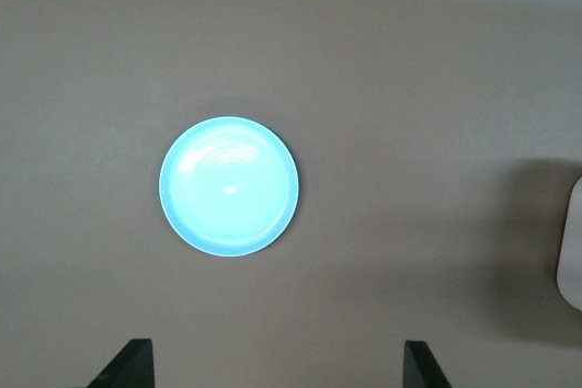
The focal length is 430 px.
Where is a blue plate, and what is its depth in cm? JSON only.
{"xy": [229, 178], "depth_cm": 57.5}
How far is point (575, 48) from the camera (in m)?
0.569
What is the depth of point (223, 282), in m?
0.589
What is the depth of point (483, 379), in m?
0.595
